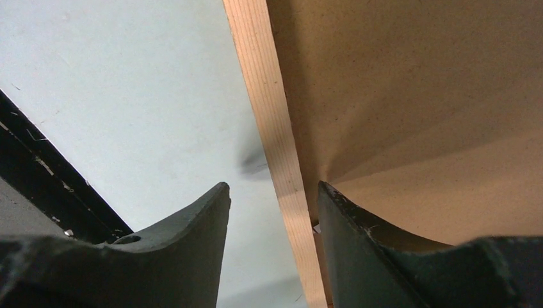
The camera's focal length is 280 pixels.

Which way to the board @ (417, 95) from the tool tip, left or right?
Right

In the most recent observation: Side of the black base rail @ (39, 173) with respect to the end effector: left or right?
Left

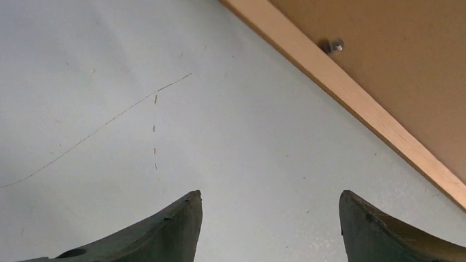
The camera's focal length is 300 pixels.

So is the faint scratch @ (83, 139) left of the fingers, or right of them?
Left

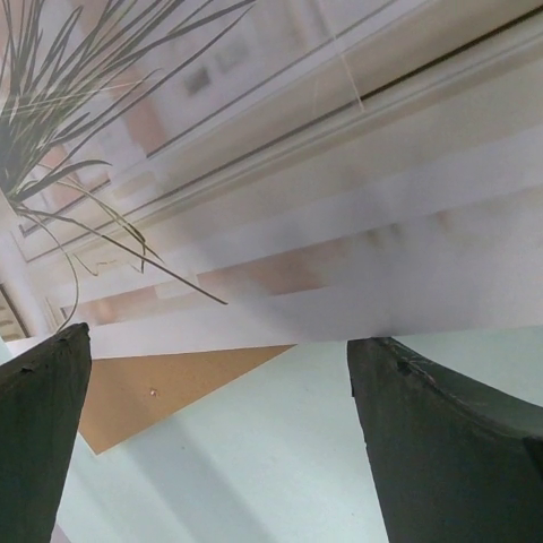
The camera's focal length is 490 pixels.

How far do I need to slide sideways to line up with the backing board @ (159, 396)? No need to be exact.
Left 0.03 metres

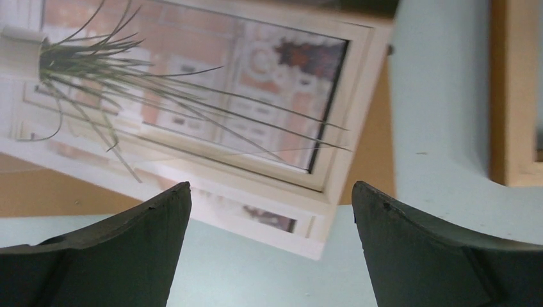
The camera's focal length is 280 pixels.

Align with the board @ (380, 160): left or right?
Right

